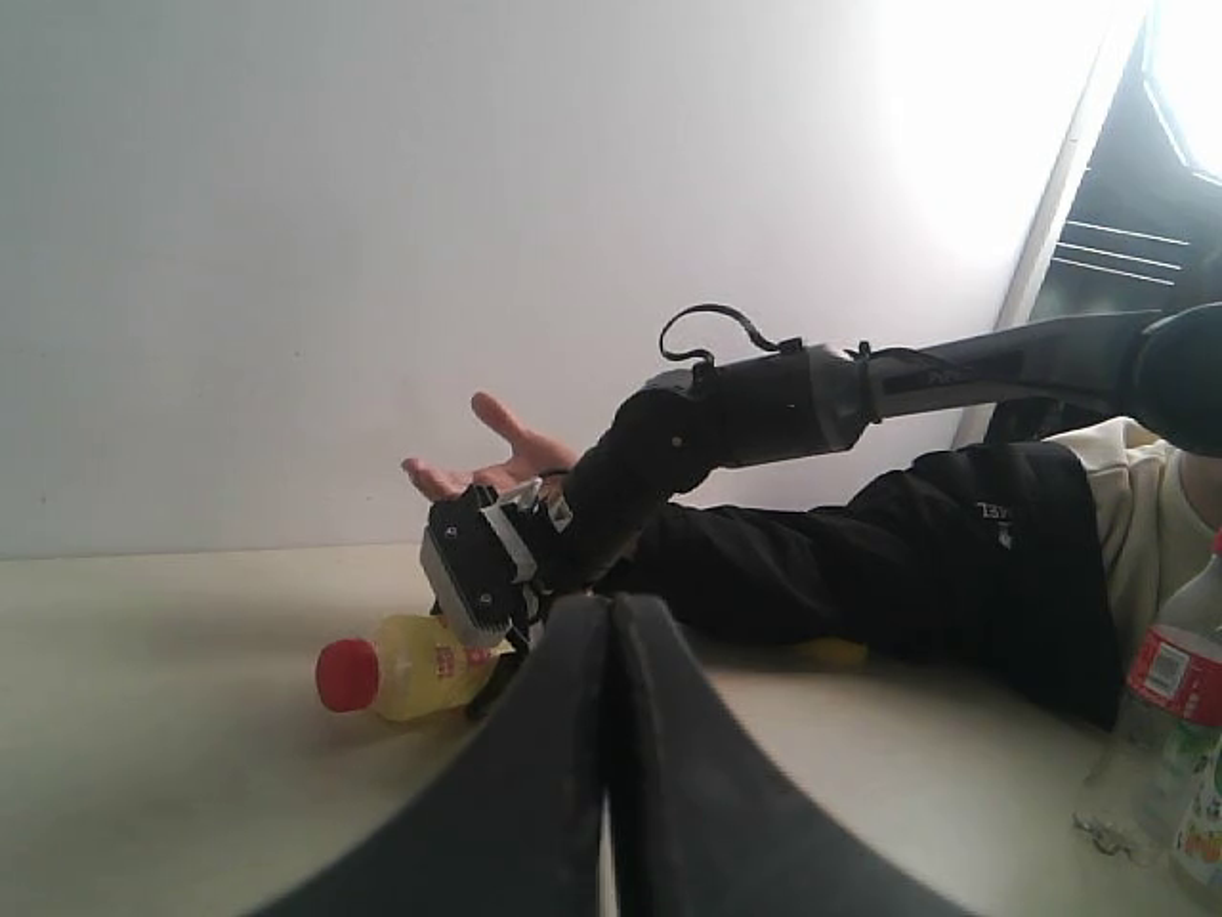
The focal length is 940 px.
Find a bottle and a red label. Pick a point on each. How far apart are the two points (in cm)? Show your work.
Bottle: pixel (409, 673), depth ~ 55.4 cm
Red label: pixel (1173, 677), depth ~ 54.8 cm
Gap in the image plane ~ 44.3 cm
Depth gap = 55.4 - 54.8 = 0.6 cm
Distance = sqrt(gap in the image plane**2 + depth gap**2) = sqrt(44.3**2 + 0.6**2) = 44.3 cm
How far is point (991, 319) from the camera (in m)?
1.306
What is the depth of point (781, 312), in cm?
105.0
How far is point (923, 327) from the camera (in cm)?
121.7
